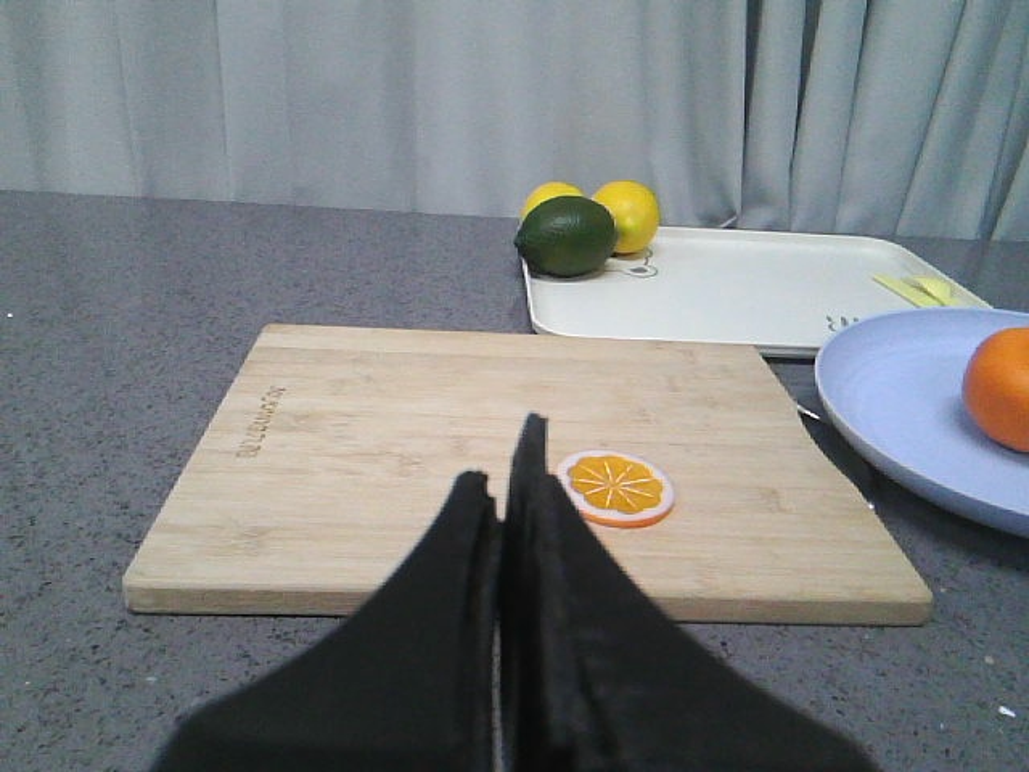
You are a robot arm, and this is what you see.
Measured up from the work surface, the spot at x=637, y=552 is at 0.6 inches.
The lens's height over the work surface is 9.6 inches.
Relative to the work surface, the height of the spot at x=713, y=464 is 0.6 inches.
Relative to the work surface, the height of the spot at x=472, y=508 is 7.0 inches.
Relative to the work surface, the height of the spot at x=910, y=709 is 0.0 inches.
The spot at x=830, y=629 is 0.0 inches above the work surface.
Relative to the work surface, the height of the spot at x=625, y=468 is 0.8 inches.
